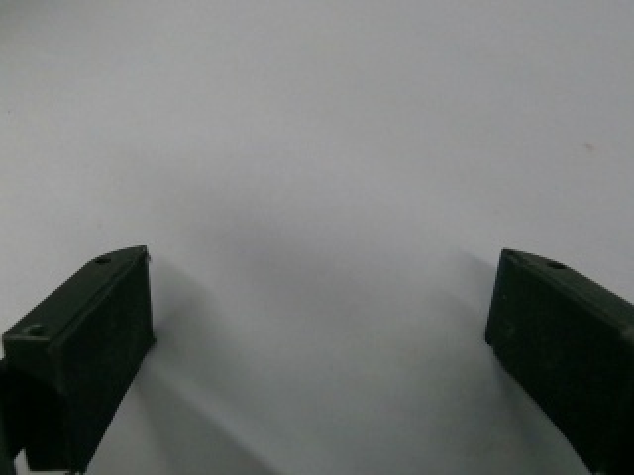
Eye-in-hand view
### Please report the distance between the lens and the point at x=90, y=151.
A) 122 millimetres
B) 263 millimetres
A) 122 millimetres

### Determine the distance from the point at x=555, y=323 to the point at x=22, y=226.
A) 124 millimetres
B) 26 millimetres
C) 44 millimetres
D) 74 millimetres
A) 124 millimetres

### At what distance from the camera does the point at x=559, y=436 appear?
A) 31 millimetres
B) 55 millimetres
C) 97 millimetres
C) 97 millimetres

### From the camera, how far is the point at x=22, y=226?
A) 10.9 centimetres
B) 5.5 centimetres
A) 10.9 centimetres

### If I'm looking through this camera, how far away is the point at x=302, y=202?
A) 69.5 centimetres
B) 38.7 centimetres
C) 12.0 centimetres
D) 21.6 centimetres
C) 12.0 centimetres

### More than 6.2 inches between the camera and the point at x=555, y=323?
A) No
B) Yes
A) No

